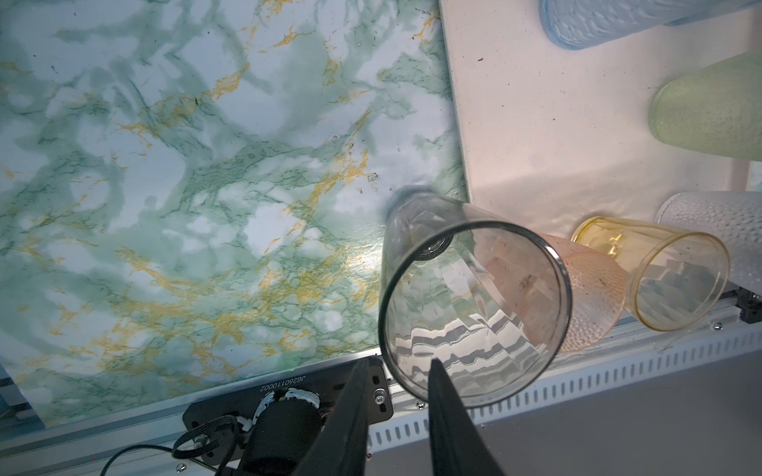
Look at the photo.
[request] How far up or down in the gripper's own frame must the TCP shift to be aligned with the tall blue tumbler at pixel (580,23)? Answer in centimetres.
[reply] Go 12.1 cm up.
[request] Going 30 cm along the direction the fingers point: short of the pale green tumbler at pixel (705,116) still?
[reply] no
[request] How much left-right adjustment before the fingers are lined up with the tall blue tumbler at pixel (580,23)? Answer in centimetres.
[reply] 12.9 cm to the right, approximately.
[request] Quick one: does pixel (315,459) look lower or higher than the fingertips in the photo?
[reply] Pixel (315,459) is lower in the photo.
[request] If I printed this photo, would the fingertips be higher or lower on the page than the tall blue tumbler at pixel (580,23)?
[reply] The fingertips are lower in the photo.
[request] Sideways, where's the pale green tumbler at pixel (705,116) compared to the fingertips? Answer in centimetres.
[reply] About 22.8 cm to the right.
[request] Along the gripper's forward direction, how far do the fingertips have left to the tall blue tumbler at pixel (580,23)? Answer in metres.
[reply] That'd be 0.160 m.
